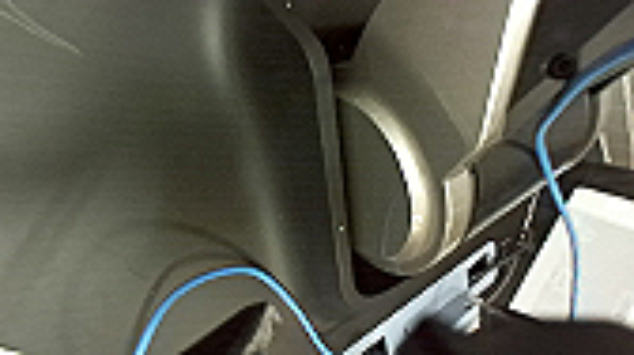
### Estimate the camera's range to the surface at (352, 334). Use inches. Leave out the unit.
10.8

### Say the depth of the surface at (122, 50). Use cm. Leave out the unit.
15.1

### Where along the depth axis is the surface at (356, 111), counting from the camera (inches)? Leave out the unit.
6.4

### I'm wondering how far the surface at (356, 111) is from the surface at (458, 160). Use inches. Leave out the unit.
2.0

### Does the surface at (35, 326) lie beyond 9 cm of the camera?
yep

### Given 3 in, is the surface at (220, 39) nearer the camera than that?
nope

